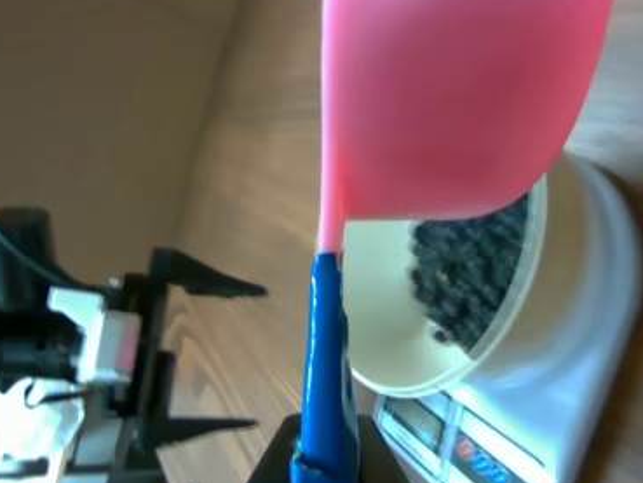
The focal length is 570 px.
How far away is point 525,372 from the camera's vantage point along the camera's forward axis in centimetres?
29.0

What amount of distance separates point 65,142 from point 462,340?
2.614 feet

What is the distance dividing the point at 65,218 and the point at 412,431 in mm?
742

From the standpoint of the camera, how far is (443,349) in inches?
12.93

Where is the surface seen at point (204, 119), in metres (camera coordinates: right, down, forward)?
(-0.205, -0.216, 1.001)

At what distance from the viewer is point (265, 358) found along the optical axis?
625 millimetres

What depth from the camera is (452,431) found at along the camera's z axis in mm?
347

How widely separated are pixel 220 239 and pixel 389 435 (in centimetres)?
48.3

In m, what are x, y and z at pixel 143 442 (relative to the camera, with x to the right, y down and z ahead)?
(-0.116, 0.132, 0.373)

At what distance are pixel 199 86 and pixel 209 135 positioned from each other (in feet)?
0.326

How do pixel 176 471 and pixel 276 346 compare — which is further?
pixel 176 471

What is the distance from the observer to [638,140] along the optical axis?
299 mm

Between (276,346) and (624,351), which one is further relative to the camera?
(276,346)

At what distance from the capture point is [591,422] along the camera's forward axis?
0.280 metres

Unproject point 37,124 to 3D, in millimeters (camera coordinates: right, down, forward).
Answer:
(-443, -183, 886)

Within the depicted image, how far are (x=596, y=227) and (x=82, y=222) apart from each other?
0.854 meters

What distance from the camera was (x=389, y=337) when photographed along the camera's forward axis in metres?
0.342

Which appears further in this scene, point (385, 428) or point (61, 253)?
point (61, 253)

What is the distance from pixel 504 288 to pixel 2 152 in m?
0.836

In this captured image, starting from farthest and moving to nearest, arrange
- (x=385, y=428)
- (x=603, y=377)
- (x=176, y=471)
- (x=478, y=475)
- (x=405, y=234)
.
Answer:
(x=176, y=471)
(x=385, y=428)
(x=405, y=234)
(x=478, y=475)
(x=603, y=377)

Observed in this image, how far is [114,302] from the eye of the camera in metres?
0.349

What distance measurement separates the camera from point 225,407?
2.274 ft

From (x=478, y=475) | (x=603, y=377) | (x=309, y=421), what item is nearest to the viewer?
(x=309, y=421)
